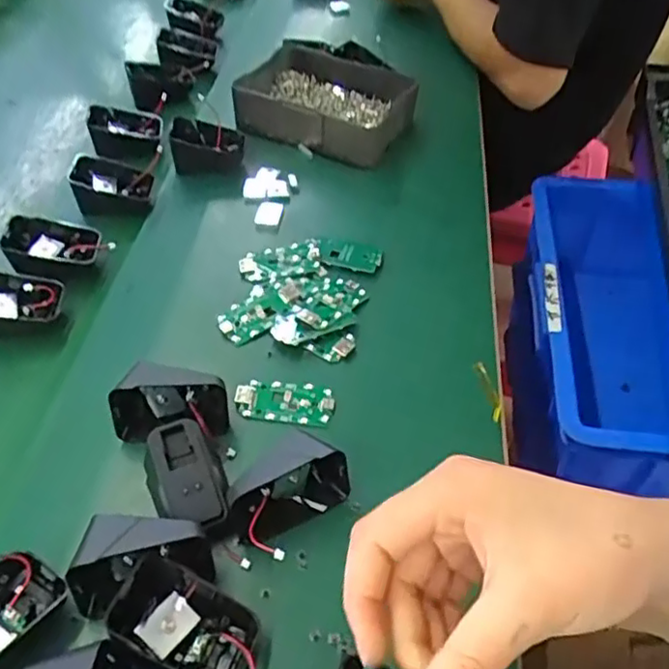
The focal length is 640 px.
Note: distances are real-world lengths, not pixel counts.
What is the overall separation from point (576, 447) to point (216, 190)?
1.304ft

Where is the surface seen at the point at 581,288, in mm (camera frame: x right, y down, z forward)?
(348, -65, 906)

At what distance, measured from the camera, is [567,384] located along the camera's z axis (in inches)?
22.36

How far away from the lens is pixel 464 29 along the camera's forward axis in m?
0.761

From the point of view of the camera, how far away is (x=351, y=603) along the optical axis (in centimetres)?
23.1

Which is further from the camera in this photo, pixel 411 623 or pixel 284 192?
pixel 284 192

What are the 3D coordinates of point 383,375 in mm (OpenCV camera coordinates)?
(34, 28, 444)

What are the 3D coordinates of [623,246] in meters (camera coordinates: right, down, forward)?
(0.379, -0.116, 0.844)

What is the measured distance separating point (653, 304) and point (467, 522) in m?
0.756

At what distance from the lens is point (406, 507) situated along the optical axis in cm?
23.6

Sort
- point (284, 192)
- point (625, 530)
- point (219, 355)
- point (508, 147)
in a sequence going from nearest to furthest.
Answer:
point (625, 530) < point (219, 355) < point (284, 192) < point (508, 147)

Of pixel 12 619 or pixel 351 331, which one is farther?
pixel 351 331

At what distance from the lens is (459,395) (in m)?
0.439

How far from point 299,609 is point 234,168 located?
409 millimetres

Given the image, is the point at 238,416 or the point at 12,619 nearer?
the point at 12,619

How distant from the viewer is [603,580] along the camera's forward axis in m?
0.224

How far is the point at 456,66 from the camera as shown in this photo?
0.759m

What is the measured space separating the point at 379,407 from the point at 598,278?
592 mm

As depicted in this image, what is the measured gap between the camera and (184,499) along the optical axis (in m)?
0.356

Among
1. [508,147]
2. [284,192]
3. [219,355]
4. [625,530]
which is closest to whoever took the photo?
[625,530]

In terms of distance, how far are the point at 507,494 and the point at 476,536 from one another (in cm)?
1.9

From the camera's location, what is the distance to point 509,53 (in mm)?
676

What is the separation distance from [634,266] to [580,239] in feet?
0.285
